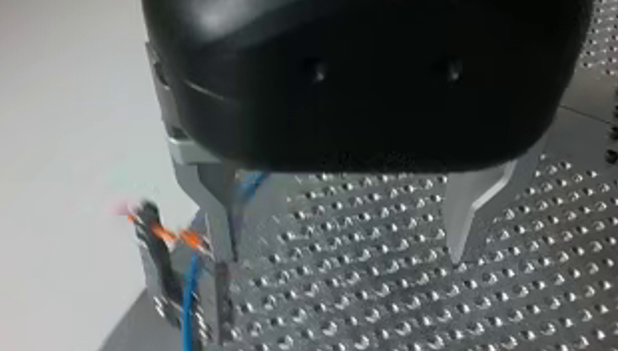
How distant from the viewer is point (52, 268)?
0.38 m

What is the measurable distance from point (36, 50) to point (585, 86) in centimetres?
47.7

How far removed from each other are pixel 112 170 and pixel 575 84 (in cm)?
39.3

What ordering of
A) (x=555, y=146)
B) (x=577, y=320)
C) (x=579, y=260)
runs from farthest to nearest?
(x=555, y=146) > (x=579, y=260) > (x=577, y=320)

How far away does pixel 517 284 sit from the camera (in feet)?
1.27

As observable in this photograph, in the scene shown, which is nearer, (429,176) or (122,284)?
(122,284)

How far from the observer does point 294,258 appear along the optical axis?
0.39 meters

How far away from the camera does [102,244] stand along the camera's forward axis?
0.40 metres

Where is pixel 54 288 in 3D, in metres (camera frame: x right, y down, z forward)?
(-0.157, 0.070, 0.370)

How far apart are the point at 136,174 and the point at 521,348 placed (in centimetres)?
28.6

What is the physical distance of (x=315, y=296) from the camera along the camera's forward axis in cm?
36.8

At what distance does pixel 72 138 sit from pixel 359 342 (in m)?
0.27

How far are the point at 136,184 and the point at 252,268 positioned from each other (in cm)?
11.8

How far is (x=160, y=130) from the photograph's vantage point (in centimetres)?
47.7

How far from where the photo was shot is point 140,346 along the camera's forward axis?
1.104ft

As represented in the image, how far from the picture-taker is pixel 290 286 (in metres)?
0.37

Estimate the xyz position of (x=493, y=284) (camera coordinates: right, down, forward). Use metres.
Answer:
(0.118, 0.070, 0.386)

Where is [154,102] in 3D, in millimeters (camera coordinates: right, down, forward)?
(-126, -59, 499)

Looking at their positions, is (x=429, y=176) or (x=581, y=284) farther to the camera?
(x=429, y=176)

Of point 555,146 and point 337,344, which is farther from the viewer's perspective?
point 555,146

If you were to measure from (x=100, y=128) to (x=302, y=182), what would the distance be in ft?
0.55

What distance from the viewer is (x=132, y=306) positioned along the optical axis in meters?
0.35

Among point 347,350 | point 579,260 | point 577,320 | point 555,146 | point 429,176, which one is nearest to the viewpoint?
point 347,350
